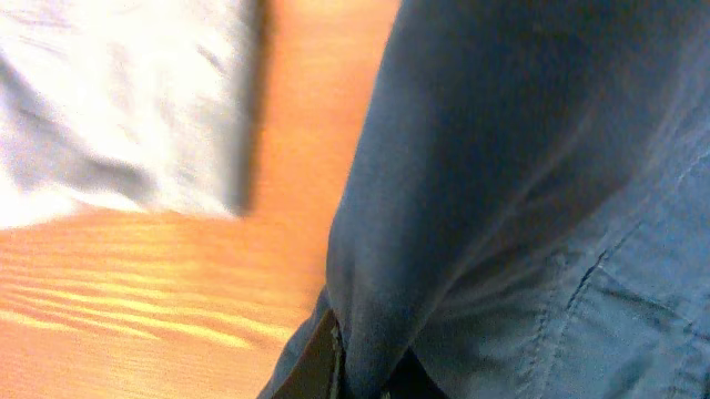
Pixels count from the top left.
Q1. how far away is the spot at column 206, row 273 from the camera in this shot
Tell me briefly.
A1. Around 24.7cm.

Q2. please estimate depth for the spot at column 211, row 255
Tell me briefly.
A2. About 24.8cm from the camera.

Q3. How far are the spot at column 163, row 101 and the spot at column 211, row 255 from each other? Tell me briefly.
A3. I'd say 11.2cm.

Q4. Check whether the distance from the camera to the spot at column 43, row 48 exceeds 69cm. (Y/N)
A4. N

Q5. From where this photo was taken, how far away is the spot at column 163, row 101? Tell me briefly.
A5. About 24.7cm from the camera.

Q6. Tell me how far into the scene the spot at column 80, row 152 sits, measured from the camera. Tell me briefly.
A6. 26.8cm.

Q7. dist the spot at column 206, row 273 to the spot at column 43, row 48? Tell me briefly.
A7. I'd say 23.0cm.

